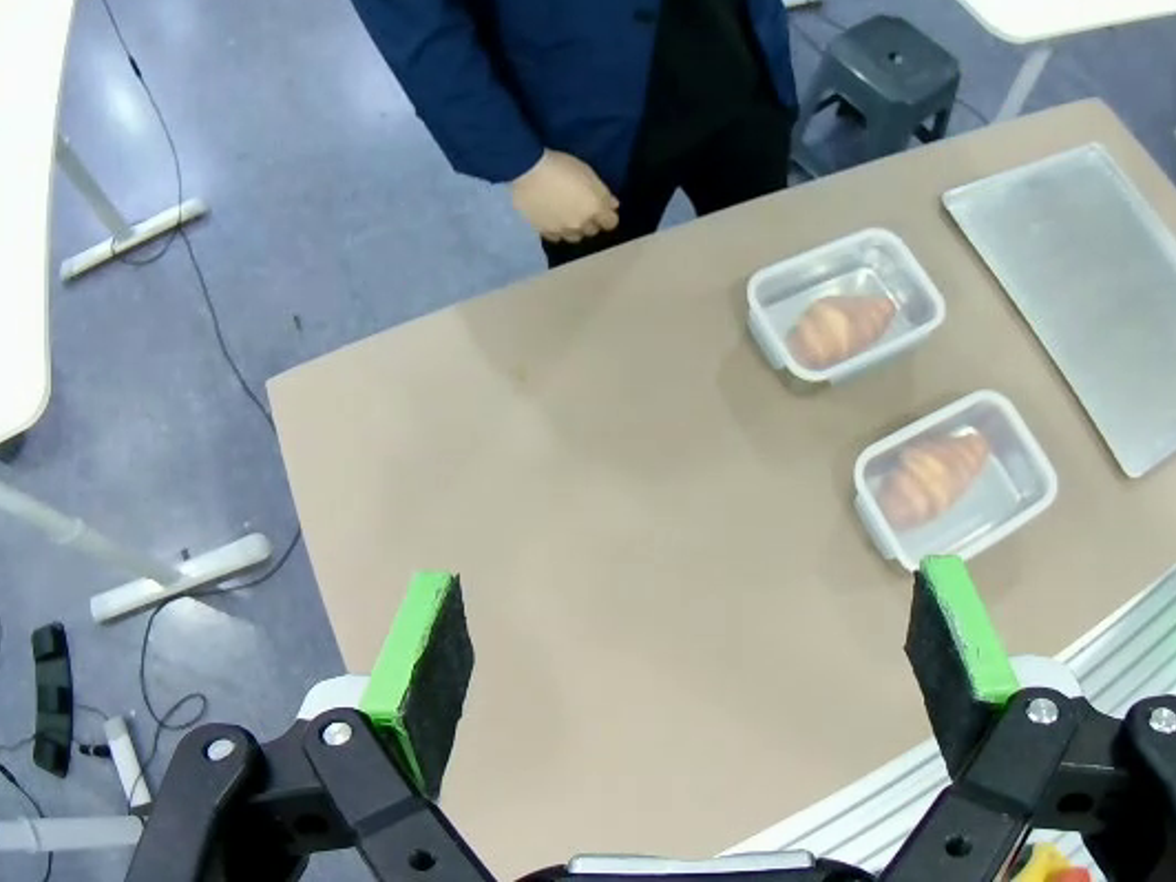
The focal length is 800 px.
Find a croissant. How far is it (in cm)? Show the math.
Pixel: (933, 474)
Opposite edges: (921, 440), (947, 509)
Span in pixels = √((947 − 921)² + (509 − 440)²) = 74 px
Real span ≈ 7.3 cm
Distance = focal length × real span ÷ span in pixels = 800 × 7.3 ÷ 74 = 78.9 cm
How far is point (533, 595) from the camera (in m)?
0.70
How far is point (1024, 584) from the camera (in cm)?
73.5
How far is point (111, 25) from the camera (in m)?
2.24
